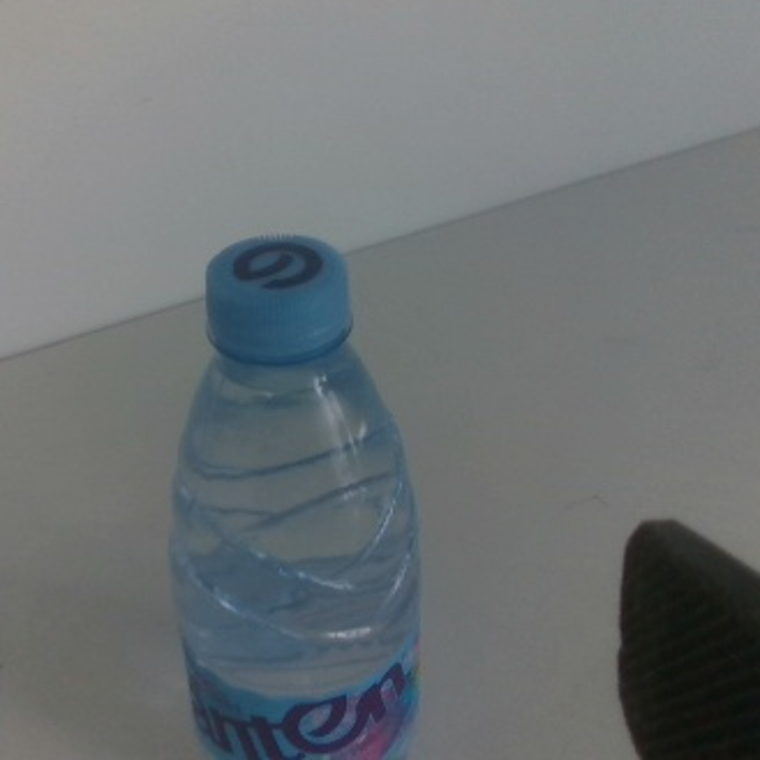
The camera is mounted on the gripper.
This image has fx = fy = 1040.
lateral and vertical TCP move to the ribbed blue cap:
Left: 0.3 centimeters, up: 0.5 centimeters
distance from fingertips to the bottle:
12.8 centimeters
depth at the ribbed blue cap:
22.6 centimeters
